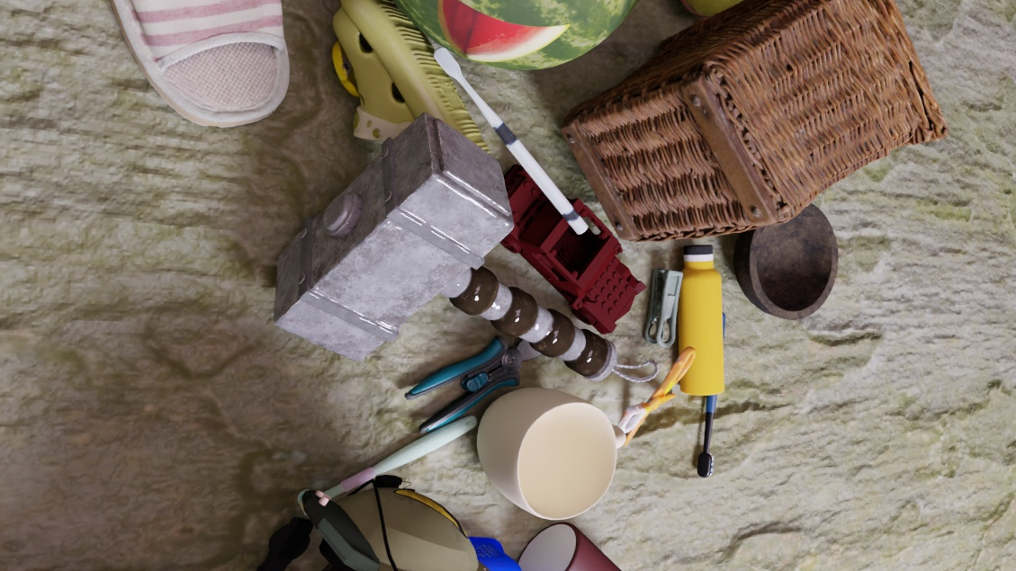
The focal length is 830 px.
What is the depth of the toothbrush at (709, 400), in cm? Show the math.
Edge pixels: (721, 314), (707, 477)
Actual size parallel to the image plane ≈ 16.6 cm
Apparent size = √((721 − 707)² + (477 − 314)²) = 164 px
Distance = focal length × actual size ÷ apparent size = 830 × 16.6 ÷ 164 = 84.0 cm
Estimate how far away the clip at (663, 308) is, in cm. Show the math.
Edge pixels: (668, 269), (657, 345)
Actual size parallel to the image plane ≈ 7.4 cm
Apparent size = √((668 − 657)² + (345 − 269)²) = 77 px
Distance = focal length × actual size ÷ apparent size = 830 × 7.4 ÷ 77 = 79.8 cm
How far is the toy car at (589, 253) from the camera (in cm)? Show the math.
Edge pixels: (504, 175), (633, 302)
Actual size parallel to the image plane ≈ 15.9 cm
Apparent size = √((633 − 504)² + (302 − 175)²) = 181 px
Distance = focal length × actual size ÷ apparent size = 830 × 15.9 ÷ 181 = 72.9 cm
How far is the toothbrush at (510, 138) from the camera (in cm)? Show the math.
Edge pixels: (434, 45), (584, 233)
Actual size parallel to the image plane ≈ 19.3 cm
Apparent size = √((584 − 434)² + (233 − 45)²) = 241 px
Distance = focal length × actual size ÷ apparent size = 830 × 19.3 ÷ 241 = 66.5 cm
